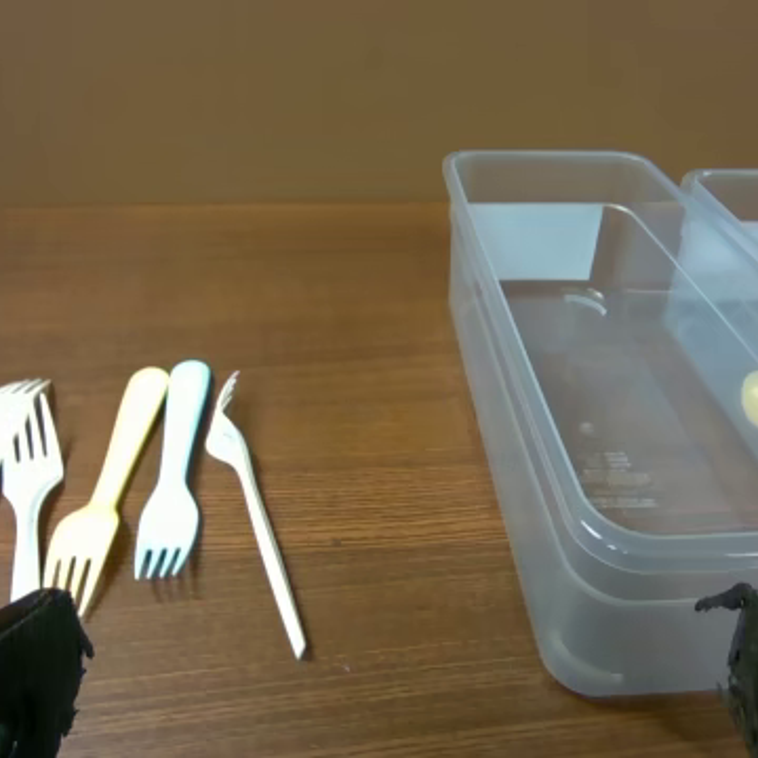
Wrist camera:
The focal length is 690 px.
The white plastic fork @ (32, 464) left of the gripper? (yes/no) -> Yes.
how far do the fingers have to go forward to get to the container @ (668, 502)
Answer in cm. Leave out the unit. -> 20.0
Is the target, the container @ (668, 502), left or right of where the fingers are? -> right
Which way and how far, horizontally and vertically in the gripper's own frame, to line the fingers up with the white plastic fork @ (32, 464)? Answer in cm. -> 18.2 to the left, 10.9 down
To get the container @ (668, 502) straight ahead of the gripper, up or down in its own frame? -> down
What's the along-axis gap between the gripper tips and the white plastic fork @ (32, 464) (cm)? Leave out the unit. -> 20.6
